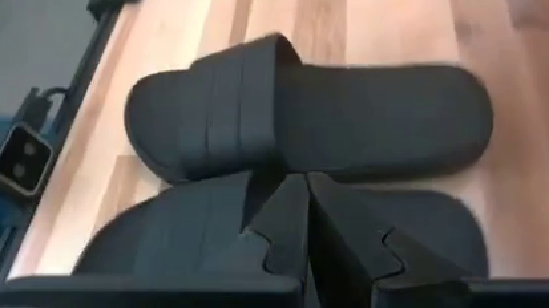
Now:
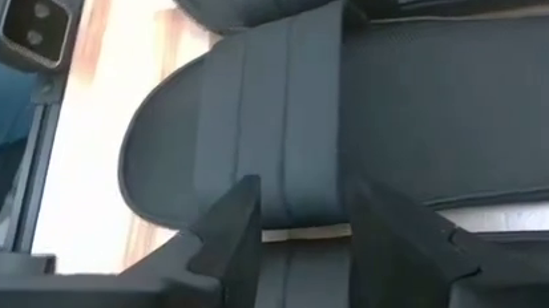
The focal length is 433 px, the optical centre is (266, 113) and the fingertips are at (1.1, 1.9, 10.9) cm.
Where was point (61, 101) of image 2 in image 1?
[28, 226]
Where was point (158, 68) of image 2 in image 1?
[116, 203]
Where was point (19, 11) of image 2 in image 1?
[12, 149]
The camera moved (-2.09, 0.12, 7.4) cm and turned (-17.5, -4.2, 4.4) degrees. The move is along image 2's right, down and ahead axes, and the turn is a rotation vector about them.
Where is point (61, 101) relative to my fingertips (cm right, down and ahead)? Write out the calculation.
In image 1: (28, 226)
Lens distortion: small, but the parallax is too slight for a reliable depth
Depth: about 27.2 cm
Right of the camera = (x - centre x) * depth / focal length = (61 - 266) * 27.2 / 433 = -12.9 cm
Down from the camera = (y - centre y) * depth / focal length = (101 - 113) * 27.2 / 433 = -0.8 cm
From the fingertips = (right, down, depth) - fingertips = (-12.9, -0.8, 27.2) - (1.1, 1.9, 10.9) = (-14.0, -2.7, 16.3) cm
Would the fingertips close on that exact spot? no
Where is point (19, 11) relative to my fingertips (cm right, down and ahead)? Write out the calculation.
In image 1: (12, 149)
Lens distortion: small
Without the rotation = (12, 149) rotated by (17.5, 4.2, -4.4) degrees = (48, 34)
Parallax in x = 48 - 19 = 29 px
Pixels from centre = 48 - 266 = -218 px
Depth = (focal length * move right - pixels from centre * move ahead) / parallax = (433 * (-2.09) - (-218) * 7.4) / 29 = (-904.97 - (-1613.2)) / 29 = 708.23 / 29 = 24.4 cm
Right of the camera: about -14.1 cm
Down from the camera: about -5.8 cm
From the fingertips = (right, down, depth) - fingertips = (-14.1, -5.8, 24.4) - (1.1, 1.9, 10.9) = (-15.2, -7.7, 13.5) cm
Would the fingertips close on that exact spot? no
